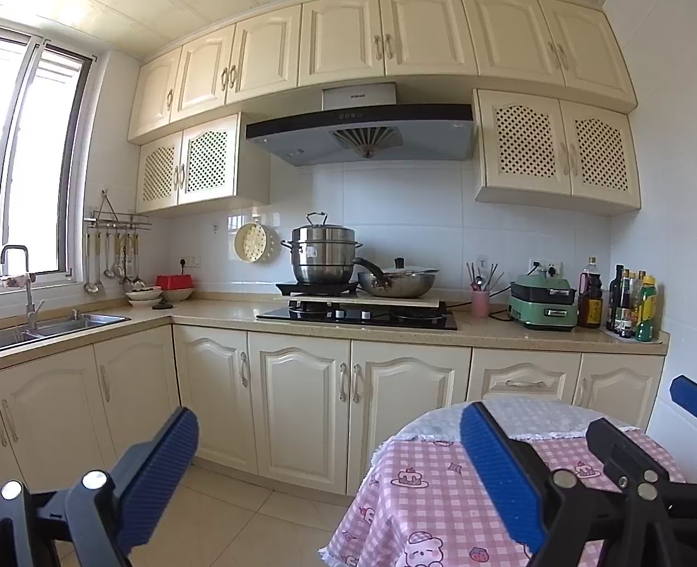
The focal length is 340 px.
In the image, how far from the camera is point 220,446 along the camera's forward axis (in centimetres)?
134.0

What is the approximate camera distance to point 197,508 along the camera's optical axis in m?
1.101

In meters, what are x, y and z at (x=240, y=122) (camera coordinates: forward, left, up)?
(1.505, 0.523, 0.818)

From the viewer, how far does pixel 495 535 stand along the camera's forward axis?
29.4 cm

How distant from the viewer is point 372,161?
167.1 centimetres

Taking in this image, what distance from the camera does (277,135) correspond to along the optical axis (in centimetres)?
128.3

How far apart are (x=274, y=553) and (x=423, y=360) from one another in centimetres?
88.9

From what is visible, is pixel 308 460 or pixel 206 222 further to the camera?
pixel 206 222

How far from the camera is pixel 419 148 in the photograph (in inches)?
56.70

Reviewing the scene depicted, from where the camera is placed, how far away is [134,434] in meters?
1.079

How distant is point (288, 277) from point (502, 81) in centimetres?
143.8

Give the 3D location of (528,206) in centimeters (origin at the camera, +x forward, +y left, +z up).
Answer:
(147.3, -88.7, 39.2)

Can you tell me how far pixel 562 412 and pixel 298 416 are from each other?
36.96 inches

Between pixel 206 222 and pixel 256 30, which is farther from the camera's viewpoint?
pixel 206 222

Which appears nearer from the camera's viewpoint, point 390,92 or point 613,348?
point 613,348

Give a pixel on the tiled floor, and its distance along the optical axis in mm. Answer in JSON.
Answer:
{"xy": [236, 531], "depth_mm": 1001}

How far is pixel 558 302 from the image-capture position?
1.062 meters

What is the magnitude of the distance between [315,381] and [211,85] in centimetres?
150.2
